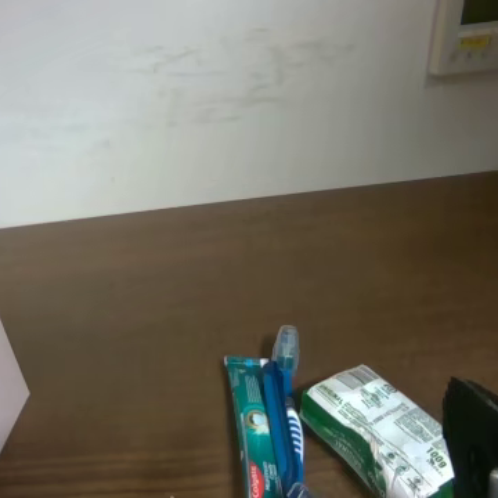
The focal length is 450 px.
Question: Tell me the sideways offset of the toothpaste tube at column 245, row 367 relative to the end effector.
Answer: Right 0.036 m

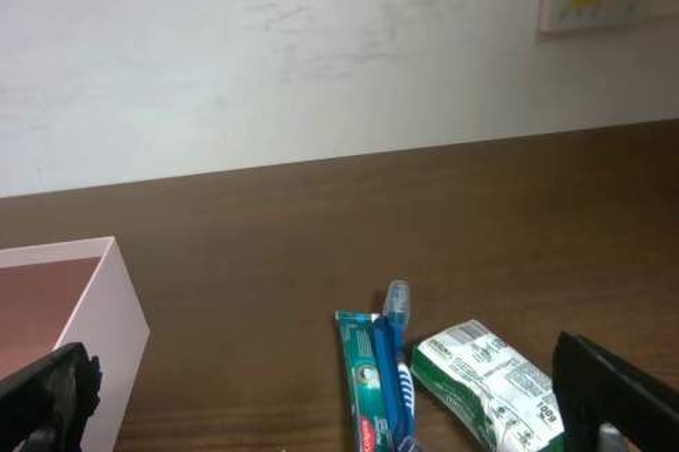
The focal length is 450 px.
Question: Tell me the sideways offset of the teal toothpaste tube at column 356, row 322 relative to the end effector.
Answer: Right 0.036 m

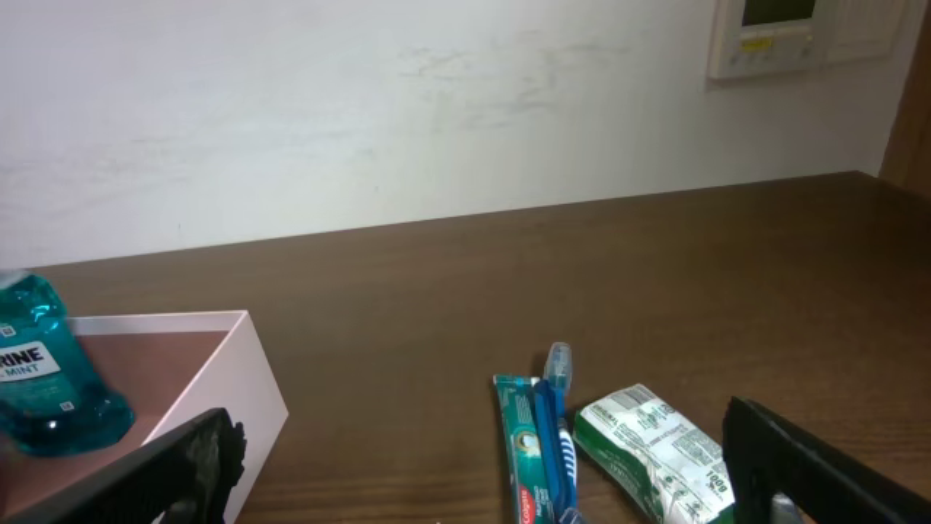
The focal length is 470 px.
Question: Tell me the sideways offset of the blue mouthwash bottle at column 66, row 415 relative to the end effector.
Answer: Left 0.264 m

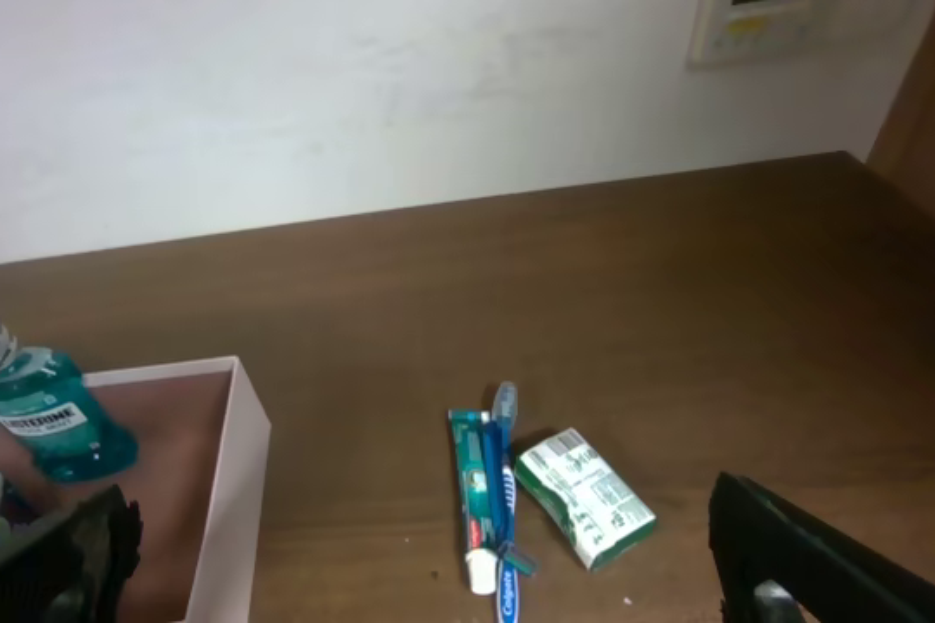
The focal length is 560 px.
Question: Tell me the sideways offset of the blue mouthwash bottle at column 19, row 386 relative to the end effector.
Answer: Left 0.260 m

